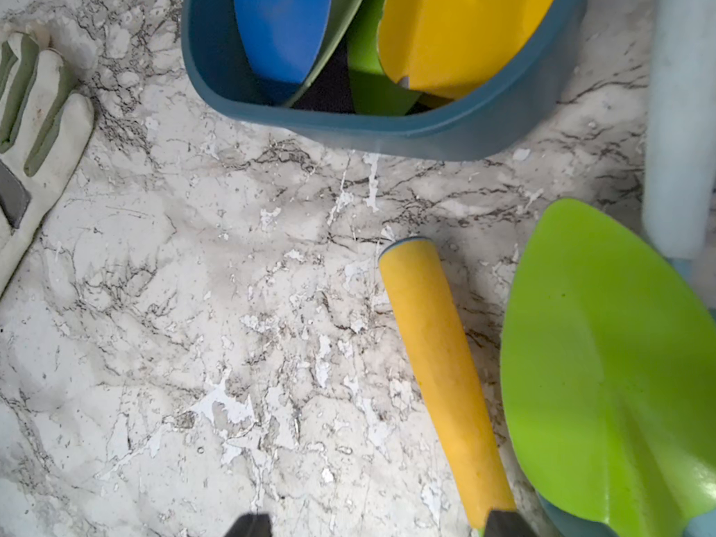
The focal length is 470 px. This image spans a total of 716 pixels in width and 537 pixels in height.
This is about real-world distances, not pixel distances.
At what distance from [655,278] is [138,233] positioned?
11.43 inches

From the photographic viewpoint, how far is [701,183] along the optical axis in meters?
0.141

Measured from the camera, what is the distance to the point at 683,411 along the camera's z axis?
144mm

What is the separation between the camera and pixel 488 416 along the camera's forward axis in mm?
168

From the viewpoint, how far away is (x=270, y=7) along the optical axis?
199mm

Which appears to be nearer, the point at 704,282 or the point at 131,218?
the point at 704,282

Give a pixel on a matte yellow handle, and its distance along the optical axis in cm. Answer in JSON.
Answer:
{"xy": [445, 371], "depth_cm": 17.0}

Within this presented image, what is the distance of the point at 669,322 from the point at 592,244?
0.105 ft

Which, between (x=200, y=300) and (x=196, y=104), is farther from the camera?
(x=196, y=104)

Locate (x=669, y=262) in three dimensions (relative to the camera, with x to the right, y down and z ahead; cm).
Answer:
(9.6, -0.1, 14.3)

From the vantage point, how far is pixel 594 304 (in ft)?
0.503

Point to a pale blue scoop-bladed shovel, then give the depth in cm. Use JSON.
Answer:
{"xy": [700, 62], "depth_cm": 13.6}

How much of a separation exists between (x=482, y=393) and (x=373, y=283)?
0.071 m

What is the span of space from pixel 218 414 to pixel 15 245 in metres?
0.241

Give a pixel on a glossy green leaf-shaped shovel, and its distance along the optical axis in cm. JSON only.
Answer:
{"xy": [624, 385], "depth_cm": 15.1}

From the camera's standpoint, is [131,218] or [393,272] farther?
[131,218]

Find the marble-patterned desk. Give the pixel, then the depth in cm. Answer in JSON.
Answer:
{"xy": [163, 334], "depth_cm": 28.7}

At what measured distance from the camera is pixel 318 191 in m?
0.241

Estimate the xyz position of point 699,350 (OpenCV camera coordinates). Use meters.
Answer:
(0.105, 0.023, 0.141)

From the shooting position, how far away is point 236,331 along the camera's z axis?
0.256 m

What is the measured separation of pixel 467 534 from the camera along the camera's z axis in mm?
183
